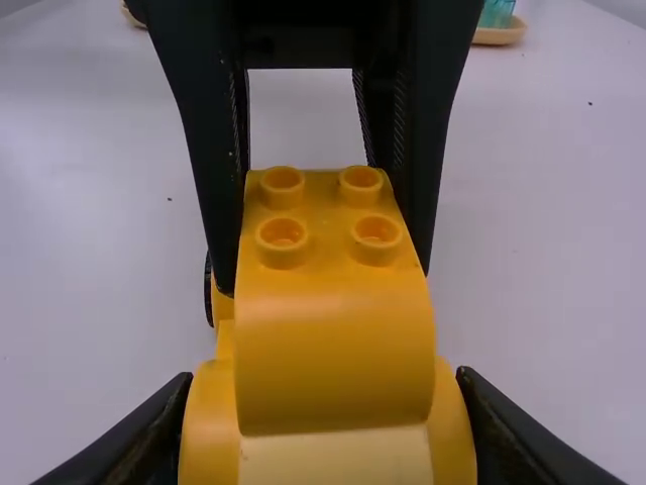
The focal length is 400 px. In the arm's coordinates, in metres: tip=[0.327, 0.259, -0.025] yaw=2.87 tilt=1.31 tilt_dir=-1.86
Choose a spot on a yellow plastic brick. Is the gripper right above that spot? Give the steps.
Yellow plastic brick: at (334, 312)
Spot straight below the gripper: (327, 392)
Error right in the image: about 0.000 m
Error up in the image: about -0.006 m (as if seen from straight overhead; perspective puts the point's pixel above the landing spot)
Image right, in the arm's axes = (cos(yaw), sin(yaw)) = (cos(2.87), sin(2.87)) = (-0.963, 0.268)
Image up, in the arm's axes = (-sin(yaw), cos(yaw)) = (-0.268, -0.963)
Move = error right * image right + error up * image up = 0.000 * (-0.963, 0.268) + (-0.006) * (-0.268, -0.963) = (0.002, 0.006) m
Goal = tip + move = (0.327, 0.259) + (0.002, 0.006) = (0.329, 0.265) m
Length of the move = sqrt(0.002^2 + 0.006^2) = 0.006 m
Lined up (within 0.02 m)? 0.006 < 0.02, so yes
